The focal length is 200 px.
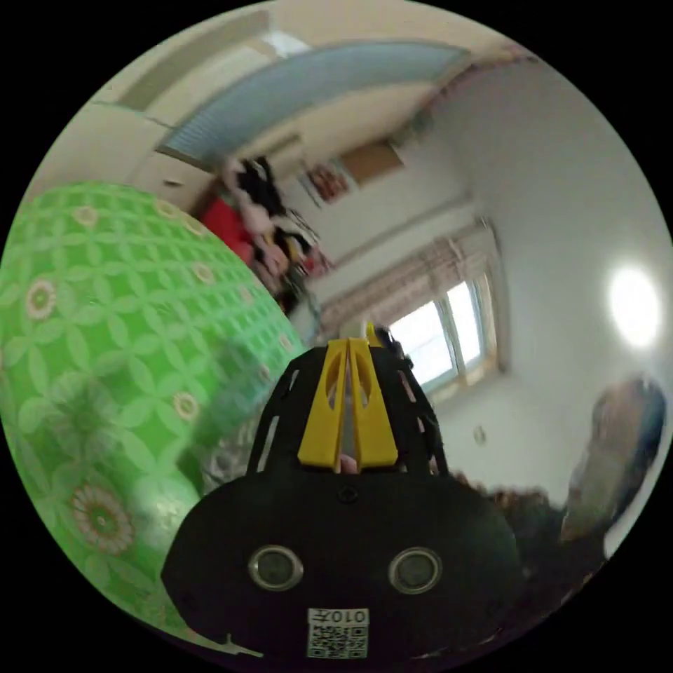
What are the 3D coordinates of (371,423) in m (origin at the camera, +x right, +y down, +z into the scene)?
(0.013, 0.031, 0.074)

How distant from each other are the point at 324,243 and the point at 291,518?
240.2 centimetres

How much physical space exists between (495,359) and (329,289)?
3362 millimetres

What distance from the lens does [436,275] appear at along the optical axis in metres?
2.104

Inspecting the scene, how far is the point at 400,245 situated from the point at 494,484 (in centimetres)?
330.5

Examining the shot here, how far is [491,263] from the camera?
2189mm

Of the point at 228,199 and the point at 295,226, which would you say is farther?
the point at 295,226

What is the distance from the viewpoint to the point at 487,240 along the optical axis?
189.4cm

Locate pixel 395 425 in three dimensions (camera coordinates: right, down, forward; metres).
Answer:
(0.022, 0.032, 0.072)

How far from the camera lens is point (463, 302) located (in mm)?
2699

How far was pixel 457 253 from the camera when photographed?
197.9 cm

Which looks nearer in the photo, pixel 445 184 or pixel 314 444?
pixel 314 444

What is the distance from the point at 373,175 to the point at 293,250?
1.301m

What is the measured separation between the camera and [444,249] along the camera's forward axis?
2001 mm

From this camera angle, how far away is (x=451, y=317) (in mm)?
2796

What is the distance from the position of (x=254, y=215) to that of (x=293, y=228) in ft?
2.426

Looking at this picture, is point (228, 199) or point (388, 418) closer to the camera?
point (388, 418)

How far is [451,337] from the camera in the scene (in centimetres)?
302.4

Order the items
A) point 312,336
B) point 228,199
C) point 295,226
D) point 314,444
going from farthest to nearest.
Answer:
point 312,336
point 295,226
point 228,199
point 314,444

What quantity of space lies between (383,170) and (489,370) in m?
3.724

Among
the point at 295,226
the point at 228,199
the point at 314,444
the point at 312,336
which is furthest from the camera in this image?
the point at 312,336

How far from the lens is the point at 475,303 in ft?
8.801

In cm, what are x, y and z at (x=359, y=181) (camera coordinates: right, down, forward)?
(21.6, -180.3, 175.2)
